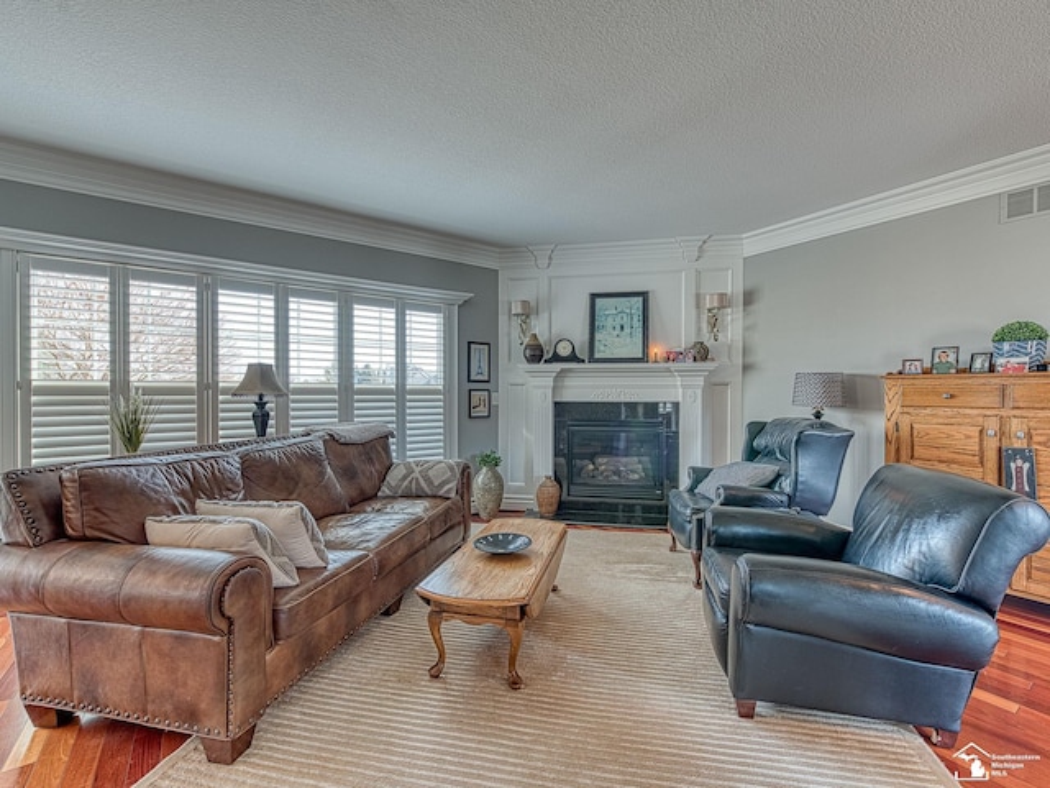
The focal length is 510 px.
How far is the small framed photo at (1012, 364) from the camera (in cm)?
305.1
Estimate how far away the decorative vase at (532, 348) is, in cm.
522.3
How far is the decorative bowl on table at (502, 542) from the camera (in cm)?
264.8
